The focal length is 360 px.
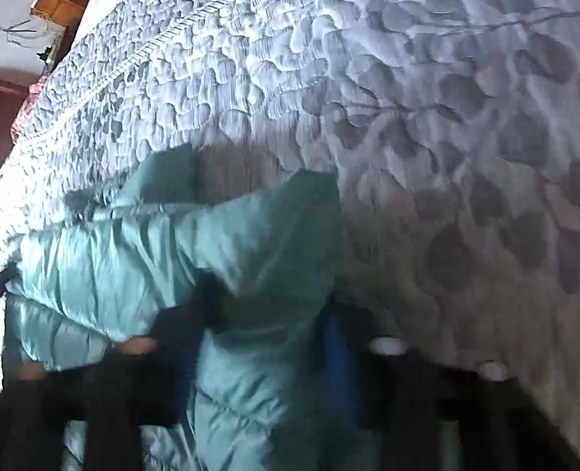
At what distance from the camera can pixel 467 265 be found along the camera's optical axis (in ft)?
0.469

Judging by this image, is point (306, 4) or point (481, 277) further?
point (306, 4)

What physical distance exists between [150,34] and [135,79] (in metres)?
0.055

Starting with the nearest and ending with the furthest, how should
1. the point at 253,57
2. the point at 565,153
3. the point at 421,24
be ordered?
the point at 565,153, the point at 421,24, the point at 253,57

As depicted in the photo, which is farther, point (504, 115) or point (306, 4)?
point (306, 4)

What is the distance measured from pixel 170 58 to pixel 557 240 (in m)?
0.322

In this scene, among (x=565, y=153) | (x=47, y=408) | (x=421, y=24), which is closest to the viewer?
(x=47, y=408)

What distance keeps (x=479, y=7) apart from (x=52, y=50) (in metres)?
2.975

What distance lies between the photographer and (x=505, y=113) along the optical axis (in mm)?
130

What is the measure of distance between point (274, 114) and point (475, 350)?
0.169 m

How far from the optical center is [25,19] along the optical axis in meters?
1.929

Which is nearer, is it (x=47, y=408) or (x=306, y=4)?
(x=47, y=408)

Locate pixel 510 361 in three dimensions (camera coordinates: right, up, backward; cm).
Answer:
(9.4, -5.6, -12.6)

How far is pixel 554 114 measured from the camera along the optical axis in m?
0.116

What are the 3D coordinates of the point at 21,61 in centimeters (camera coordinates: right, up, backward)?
(-208.9, 130.6, -196.6)

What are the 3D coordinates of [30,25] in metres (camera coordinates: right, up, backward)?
(-2.105, 1.662, -1.975)

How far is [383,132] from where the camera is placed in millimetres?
163

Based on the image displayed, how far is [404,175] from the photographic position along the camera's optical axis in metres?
0.162

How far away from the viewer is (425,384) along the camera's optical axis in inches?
2.89

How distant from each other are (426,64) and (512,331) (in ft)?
0.423

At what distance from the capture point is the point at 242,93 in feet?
0.744

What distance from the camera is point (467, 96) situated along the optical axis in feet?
0.460

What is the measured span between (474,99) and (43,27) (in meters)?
3.276
